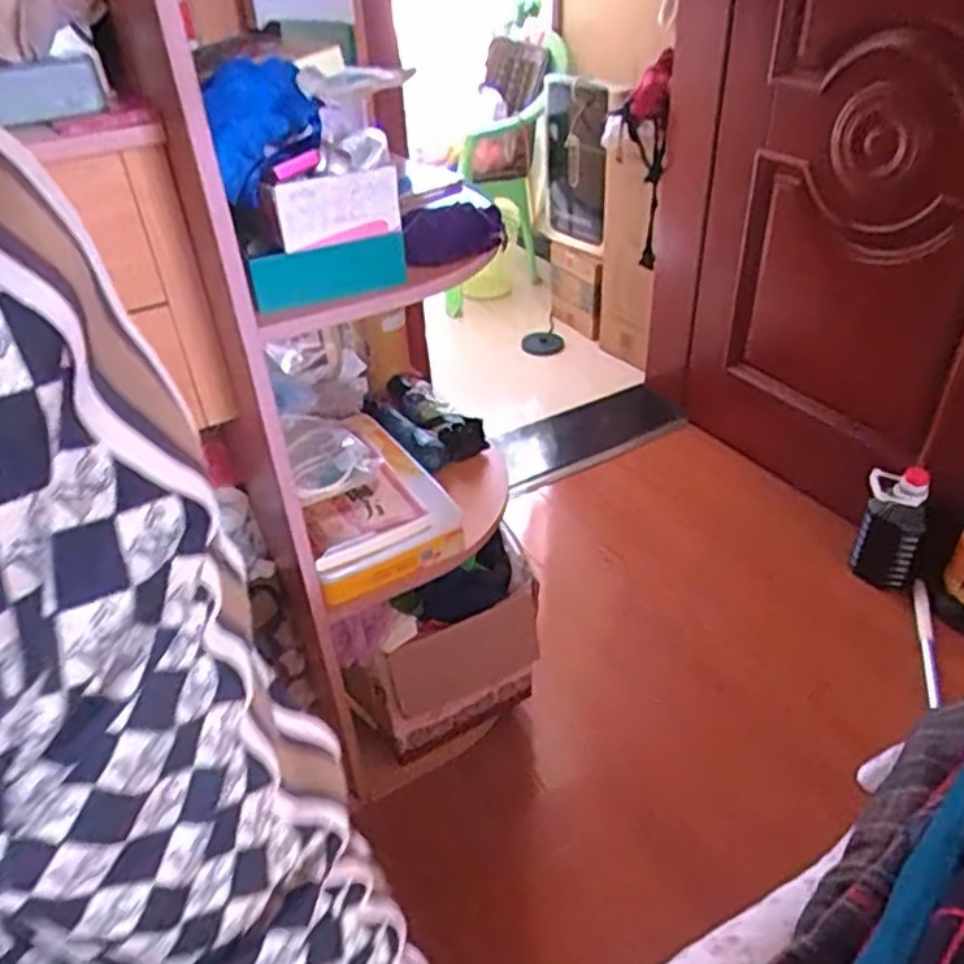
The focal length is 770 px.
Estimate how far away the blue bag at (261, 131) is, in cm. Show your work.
Endpoints: (249, 57), (249, 206)
Physical size ≈ 15.1 cm
Apparent size = 206 − 57 = 149 px
Distance = focal length × physical size ÷ apparent size = 770 × 15.1 ÷ 149 = 78.0 cm
